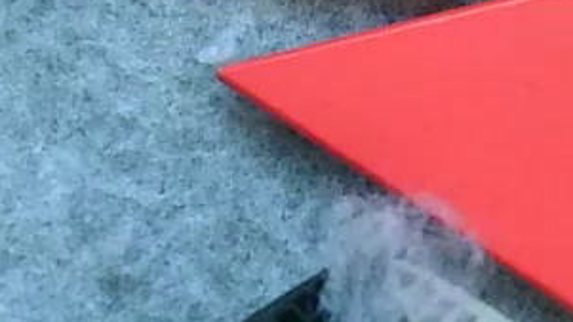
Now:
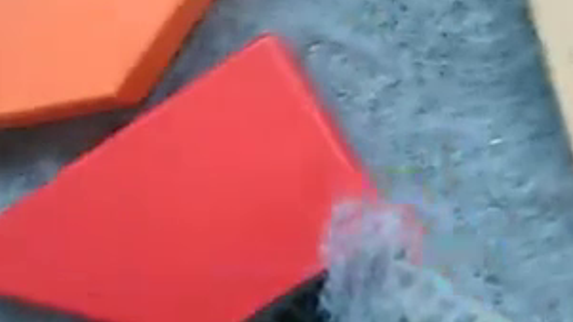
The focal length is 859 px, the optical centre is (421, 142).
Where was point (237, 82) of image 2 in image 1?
out of view
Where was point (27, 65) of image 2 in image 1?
out of view
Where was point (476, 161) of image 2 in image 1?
out of view
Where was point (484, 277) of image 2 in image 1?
out of view
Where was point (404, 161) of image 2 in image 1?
out of view
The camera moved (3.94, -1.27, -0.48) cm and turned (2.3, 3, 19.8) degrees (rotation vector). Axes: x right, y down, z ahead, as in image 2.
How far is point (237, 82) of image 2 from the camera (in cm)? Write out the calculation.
Same point in image 1: out of view, so can't triangulate
Depth by eye ≈ 12.9 cm
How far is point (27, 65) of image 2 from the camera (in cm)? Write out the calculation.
Same point in image 1: out of view, so can't triangulate
Depth by eye ≈ 13.3 cm
